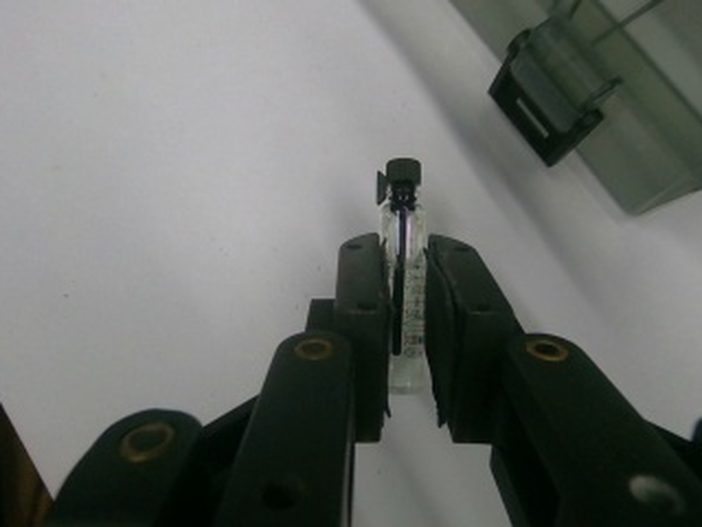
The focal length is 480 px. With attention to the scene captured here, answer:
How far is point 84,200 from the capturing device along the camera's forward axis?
0.443 ft

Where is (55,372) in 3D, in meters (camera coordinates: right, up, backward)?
(-0.078, -0.029, -0.128)

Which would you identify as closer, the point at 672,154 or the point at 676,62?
the point at 672,154

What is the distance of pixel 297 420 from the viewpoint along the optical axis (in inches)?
2.28

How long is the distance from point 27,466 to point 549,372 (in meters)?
0.135

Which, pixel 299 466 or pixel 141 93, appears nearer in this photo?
pixel 299 466

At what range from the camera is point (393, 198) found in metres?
0.097

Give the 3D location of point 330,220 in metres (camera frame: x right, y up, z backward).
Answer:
(-0.006, 0.012, -0.130)

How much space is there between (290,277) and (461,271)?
55mm

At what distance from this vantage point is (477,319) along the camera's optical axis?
74 millimetres

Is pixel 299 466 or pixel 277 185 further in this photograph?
pixel 277 185

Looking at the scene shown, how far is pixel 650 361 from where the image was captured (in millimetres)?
119

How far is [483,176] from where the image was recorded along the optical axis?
5.08 inches

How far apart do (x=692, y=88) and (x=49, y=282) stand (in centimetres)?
18.4

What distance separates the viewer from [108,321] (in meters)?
0.129

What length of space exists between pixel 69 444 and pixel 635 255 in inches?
6.15

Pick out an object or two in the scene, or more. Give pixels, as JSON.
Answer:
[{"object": "small clear vial", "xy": [404, 236]}]

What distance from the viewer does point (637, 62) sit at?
0.285 ft
